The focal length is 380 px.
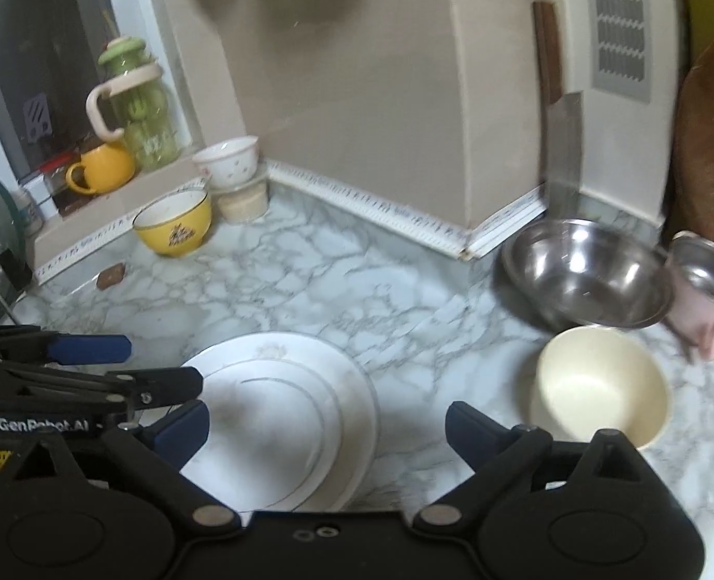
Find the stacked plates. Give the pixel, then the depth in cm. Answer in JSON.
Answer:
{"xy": [284, 407], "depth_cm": 30.0}

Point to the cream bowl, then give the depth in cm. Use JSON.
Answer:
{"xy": [601, 382], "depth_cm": 27.2}

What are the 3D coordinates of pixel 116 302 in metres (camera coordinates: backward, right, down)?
(-0.492, -0.355, 0.015)

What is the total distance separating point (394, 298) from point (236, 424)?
0.210 metres

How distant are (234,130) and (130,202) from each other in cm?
22.5

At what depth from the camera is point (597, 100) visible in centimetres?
37.0

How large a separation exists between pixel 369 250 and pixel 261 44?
1.095 ft

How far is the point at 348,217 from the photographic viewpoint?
49.4 centimetres

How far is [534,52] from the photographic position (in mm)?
313

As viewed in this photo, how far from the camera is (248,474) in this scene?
10.00 inches

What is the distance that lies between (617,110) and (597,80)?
4.3cm

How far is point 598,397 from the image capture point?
270mm

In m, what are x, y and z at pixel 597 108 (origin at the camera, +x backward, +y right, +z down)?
(-0.375, 0.305, -0.231)

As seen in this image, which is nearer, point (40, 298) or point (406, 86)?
point (406, 86)

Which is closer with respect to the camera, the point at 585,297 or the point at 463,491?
the point at 463,491

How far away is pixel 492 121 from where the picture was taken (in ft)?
1.040

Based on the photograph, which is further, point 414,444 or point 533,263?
point 533,263

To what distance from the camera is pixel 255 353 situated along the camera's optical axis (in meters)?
0.337

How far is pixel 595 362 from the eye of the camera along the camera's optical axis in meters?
0.272
